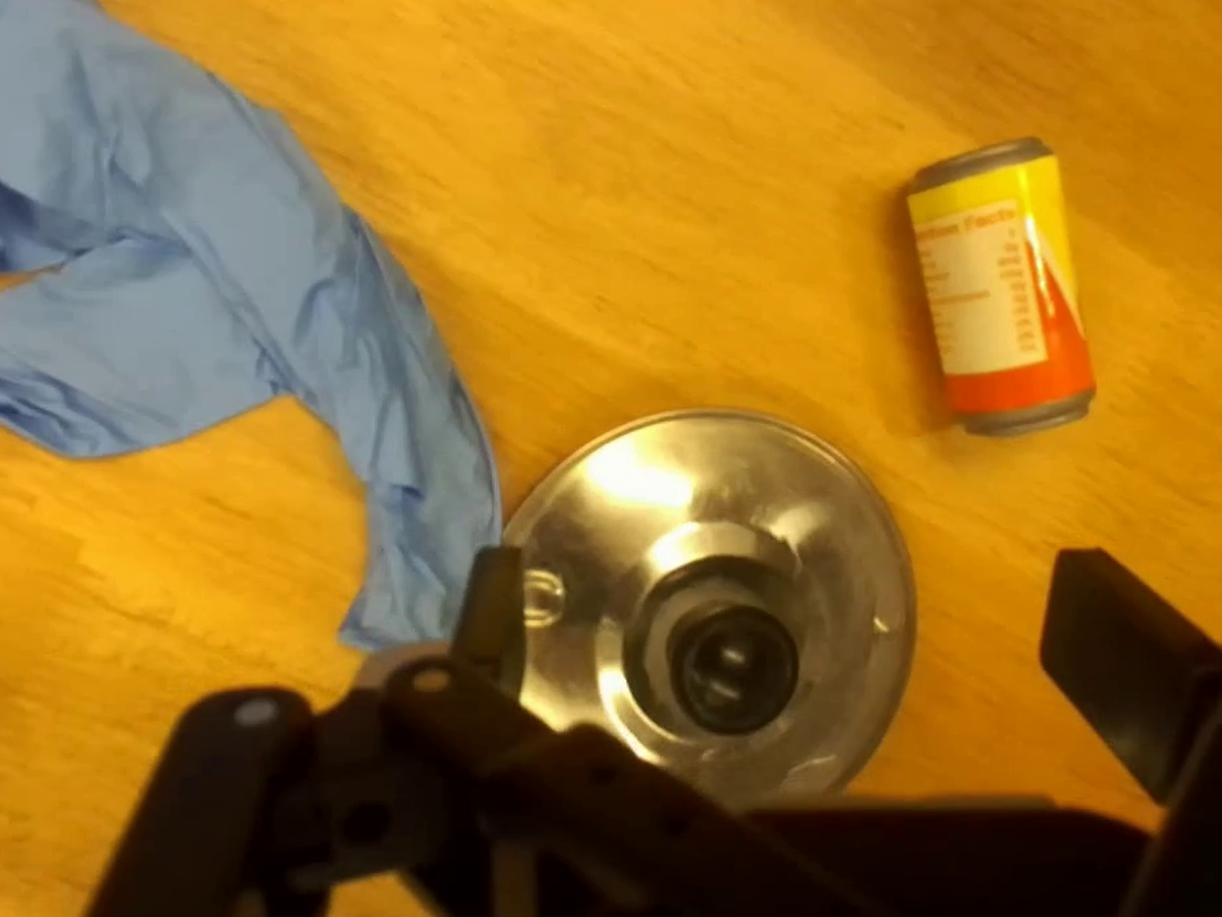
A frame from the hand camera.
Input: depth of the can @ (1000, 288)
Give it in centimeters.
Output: Looks like 18.8 cm.
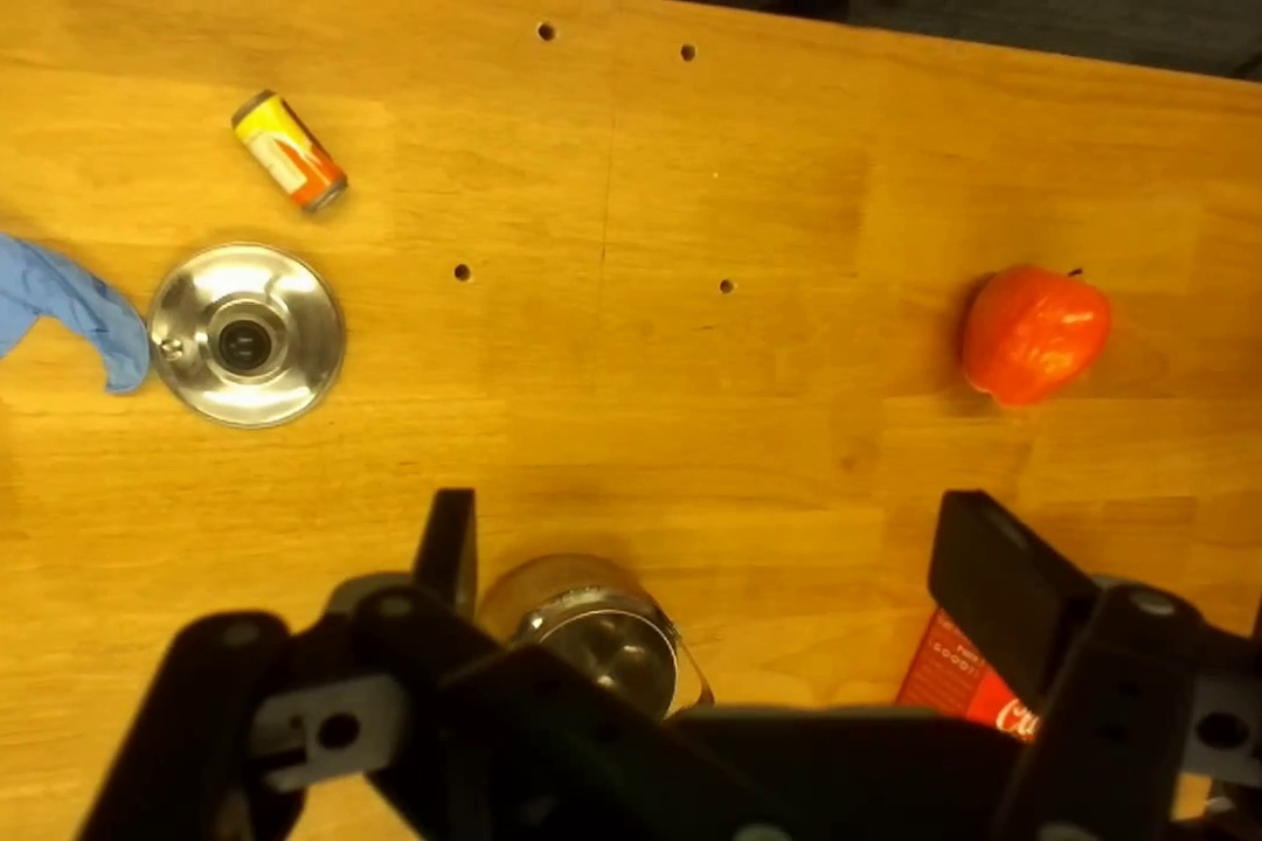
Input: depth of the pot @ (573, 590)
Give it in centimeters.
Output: Looks like 47.5 cm.
